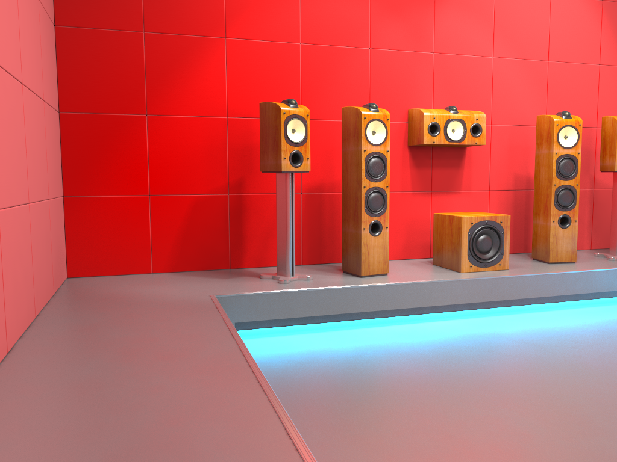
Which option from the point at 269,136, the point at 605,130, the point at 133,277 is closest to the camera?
the point at 269,136

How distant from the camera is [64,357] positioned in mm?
1815

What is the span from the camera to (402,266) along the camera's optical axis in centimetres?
366

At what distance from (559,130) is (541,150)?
7.8 inches

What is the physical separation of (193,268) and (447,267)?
167 cm

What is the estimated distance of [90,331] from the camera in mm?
2115

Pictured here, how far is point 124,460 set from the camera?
114 cm

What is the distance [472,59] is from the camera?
395 centimetres

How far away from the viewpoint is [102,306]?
2.54m

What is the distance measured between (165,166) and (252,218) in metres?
0.65

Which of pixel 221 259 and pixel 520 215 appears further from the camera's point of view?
pixel 520 215

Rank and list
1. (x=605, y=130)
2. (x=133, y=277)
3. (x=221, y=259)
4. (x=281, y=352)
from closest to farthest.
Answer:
(x=281, y=352)
(x=133, y=277)
(x=221, y=259)
(x=605, y=130)

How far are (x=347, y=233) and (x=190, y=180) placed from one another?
3.49 ft

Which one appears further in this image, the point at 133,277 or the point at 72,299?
the point at 133,277

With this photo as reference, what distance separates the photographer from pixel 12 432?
4.17 feet

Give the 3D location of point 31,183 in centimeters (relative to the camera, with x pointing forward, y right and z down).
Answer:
(234, -121, -21)

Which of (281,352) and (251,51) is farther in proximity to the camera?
(251,51)

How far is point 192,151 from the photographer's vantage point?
342 cm

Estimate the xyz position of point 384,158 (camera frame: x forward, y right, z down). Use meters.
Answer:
(3.23, 0.46, -0.44)

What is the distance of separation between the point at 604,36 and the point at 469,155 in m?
1.55

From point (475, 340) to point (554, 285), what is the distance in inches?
36.5

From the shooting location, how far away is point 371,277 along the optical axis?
3260 mm

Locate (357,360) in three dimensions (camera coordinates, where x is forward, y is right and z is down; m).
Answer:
(2.50, 0.23, 0.61)
